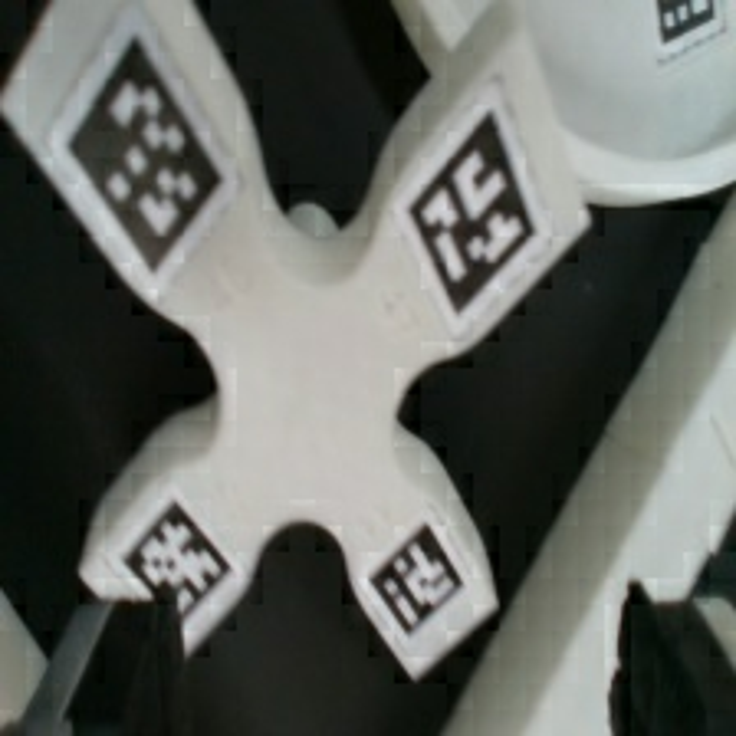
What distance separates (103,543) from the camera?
0.439ft

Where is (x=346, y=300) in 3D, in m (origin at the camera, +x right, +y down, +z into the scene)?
(-0.006, -0.008, 0.114)

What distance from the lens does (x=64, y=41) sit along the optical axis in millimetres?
90

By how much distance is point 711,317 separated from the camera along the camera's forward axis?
0.162m

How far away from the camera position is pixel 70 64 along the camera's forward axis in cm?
9.1

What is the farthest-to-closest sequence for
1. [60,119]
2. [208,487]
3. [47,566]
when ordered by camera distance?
[47,566] > [208,487] > [60,119]

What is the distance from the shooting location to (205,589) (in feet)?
0.462

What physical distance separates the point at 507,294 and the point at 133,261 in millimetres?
80

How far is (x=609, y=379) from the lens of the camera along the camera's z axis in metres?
0.176

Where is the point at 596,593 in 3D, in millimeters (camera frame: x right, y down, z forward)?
(64, 37, 150)

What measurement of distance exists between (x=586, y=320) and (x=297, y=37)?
10.6 centimetres

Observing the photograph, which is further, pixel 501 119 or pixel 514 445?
pixel 514 445

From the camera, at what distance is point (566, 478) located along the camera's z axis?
17.5cm

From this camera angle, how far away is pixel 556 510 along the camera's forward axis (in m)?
0.175

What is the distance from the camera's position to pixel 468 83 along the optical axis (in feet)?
0.330

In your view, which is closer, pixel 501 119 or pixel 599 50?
pixel 501 119

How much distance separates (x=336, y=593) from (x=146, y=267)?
8.5 cm

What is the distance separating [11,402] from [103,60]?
86 millimetres

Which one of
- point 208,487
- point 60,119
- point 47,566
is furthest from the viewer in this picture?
point 47,566

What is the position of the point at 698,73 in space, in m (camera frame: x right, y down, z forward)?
(0.104, -0.052, 0.167)

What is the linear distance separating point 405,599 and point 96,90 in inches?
4.13

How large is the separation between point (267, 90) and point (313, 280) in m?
0.056
